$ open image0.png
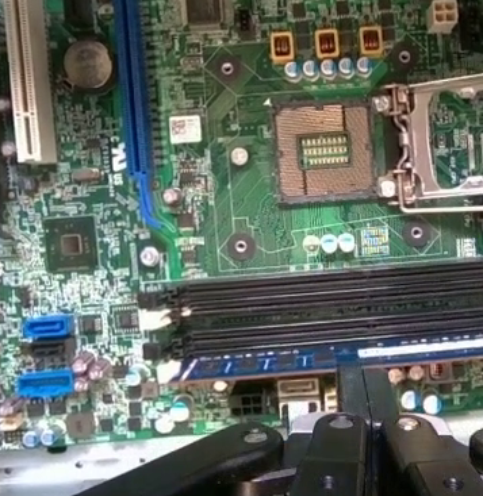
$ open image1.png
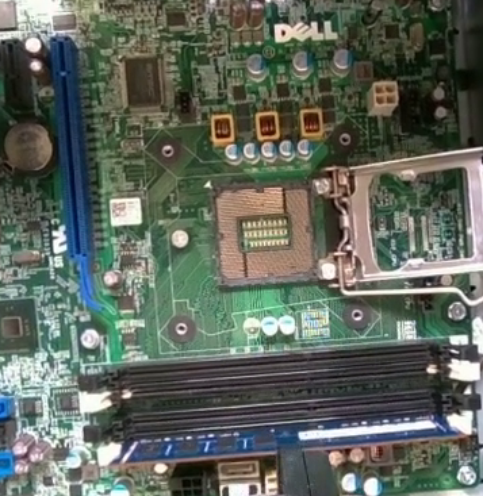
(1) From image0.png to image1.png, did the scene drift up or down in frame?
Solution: Down
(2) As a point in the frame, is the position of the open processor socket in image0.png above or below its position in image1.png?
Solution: Above
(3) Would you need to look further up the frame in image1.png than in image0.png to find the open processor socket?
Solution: No
